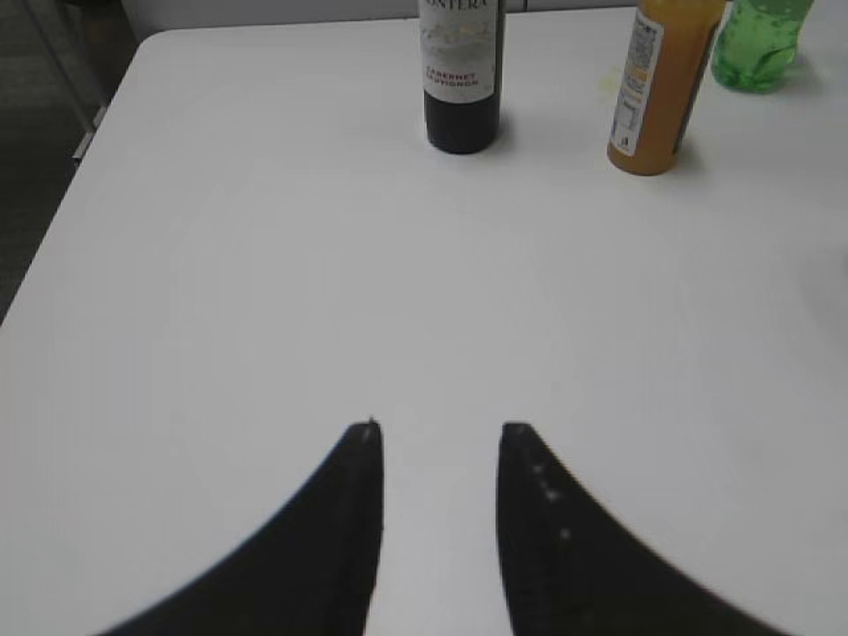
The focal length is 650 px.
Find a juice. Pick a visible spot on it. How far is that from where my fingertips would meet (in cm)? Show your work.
Where the fingertips would meet: at (439, 474), depth: about 12.0 cm
Juice: at (665, 86), depth: about 43.7 cm
Ahead = object depth - fingertip depth = 43.7 - 12.0 = 31.7 cm
Right of the fingertips: about 15.6 cm
Down from the fingertips: about -17.4 cm
Straight-line distance = sqrt(ahead^2 + right^2 + down^2) = sqrt(31.7^2 + 15.6^2 + (-17.4)^2) = 39.4 cm
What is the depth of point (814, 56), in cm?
57.2
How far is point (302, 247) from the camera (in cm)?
47.5
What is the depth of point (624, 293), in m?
0.424
